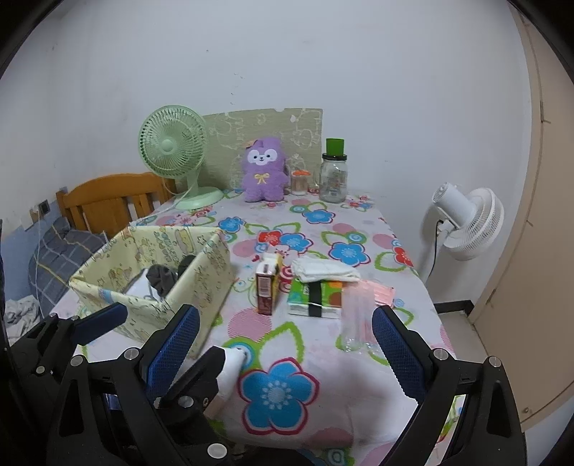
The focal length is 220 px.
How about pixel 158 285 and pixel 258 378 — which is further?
pixel 158 285

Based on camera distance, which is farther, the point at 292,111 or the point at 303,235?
the point at 292,111

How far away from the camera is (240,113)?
632mm

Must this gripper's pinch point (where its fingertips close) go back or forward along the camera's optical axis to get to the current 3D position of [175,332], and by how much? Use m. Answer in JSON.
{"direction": "back", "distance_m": 0.047}

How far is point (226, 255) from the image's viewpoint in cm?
30.7

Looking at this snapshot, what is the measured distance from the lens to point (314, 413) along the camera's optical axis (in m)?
0.171

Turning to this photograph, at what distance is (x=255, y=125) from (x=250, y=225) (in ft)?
1.243

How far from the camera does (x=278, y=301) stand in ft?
1.014

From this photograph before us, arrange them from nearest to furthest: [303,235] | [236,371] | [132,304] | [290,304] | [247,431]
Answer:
1. [247,431]
2. [132,304]
3. [236,371]
4. [290,304]
5. [303,235]

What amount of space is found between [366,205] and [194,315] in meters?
0.605

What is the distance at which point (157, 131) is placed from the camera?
0.461 meters

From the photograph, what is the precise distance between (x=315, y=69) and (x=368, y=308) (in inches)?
27.34

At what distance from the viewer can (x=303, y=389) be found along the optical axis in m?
0.195

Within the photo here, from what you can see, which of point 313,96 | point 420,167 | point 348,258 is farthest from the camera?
point 420,167

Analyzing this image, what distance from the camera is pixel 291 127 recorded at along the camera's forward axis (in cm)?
64.8

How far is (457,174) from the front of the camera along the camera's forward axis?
64.3cm

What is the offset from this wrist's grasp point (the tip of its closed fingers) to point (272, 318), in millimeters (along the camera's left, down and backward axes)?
(18, 61, -153)

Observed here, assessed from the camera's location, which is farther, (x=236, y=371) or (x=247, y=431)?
(x=236, y=371)

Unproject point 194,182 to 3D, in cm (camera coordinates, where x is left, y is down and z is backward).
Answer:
(28.6, -20.0, -63.5)

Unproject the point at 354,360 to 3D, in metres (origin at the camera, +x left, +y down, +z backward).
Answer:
(-0.079, 0.132, -0.221)

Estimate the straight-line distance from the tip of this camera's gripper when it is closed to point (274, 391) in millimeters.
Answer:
133

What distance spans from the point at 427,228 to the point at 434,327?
0.684 meters

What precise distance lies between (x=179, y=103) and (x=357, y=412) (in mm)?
927

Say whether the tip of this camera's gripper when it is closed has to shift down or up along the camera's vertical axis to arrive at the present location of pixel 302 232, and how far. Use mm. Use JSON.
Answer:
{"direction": "up", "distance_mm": 66}

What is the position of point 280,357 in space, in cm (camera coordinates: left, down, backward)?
(0.6, 12.8, -23.1)

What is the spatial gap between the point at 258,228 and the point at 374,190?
474 millimetres

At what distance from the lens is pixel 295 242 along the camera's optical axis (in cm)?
44.1
